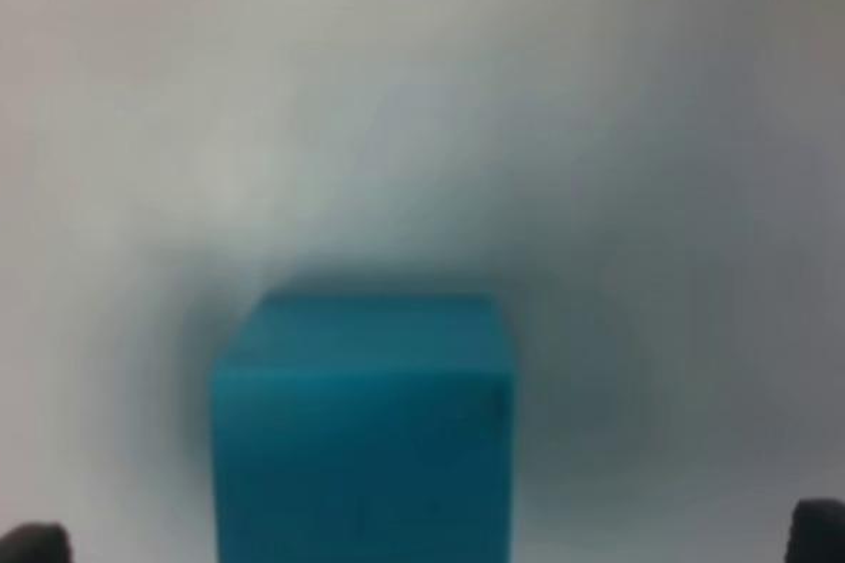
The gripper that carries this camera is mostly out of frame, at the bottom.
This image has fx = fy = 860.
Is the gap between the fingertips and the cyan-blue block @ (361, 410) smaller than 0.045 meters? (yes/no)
yes
